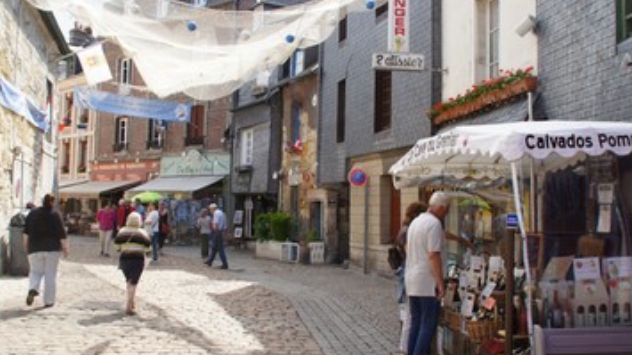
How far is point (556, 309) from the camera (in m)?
4.309
